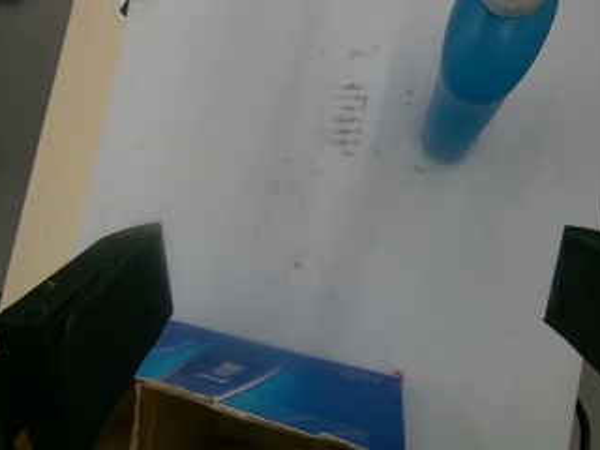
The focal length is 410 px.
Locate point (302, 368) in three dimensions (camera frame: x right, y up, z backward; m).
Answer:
(0.002, -0.116, -0.329)

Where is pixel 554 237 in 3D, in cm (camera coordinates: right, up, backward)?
(22.2, -1.1, -34.5)

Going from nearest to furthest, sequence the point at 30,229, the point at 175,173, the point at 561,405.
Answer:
1. the point at 561,405
2. the point at 175,173
3. the point at 30,229

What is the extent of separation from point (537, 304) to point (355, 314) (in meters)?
0.158

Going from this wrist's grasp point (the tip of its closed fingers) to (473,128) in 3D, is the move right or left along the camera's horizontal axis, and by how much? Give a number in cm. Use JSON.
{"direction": "right", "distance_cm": 10.5}

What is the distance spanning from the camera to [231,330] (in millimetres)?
398

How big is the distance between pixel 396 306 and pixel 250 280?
0.463 ft

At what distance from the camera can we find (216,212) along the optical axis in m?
0.414

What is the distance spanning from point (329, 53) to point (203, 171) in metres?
0.174

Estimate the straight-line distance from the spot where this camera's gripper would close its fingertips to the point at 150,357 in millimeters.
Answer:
215

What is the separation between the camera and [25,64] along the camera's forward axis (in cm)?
136.4

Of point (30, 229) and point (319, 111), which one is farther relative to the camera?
point (30, 229)

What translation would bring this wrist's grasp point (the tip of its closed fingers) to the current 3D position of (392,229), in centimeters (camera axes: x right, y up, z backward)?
(7.2, 0.3, -26.2)

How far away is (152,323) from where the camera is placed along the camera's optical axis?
8.9cm

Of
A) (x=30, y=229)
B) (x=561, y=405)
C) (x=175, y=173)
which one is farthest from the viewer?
(x=30, y=229)

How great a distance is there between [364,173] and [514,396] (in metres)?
0.236

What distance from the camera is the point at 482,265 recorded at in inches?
13.97

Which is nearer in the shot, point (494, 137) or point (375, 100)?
point (494, 137)

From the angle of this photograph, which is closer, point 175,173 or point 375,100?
point 375,100

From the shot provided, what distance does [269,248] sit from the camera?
39.8 cm

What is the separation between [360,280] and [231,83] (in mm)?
240

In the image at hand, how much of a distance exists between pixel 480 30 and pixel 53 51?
59.80 inches

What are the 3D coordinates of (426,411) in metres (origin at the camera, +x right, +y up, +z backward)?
(0.112, -0.165, -0.353)

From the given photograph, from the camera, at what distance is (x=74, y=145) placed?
47.0cm

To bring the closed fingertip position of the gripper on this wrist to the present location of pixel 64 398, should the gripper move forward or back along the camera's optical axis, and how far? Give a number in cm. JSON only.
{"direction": "back", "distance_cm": 4.9}

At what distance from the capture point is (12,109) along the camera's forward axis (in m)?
1.355

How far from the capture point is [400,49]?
1.276ft
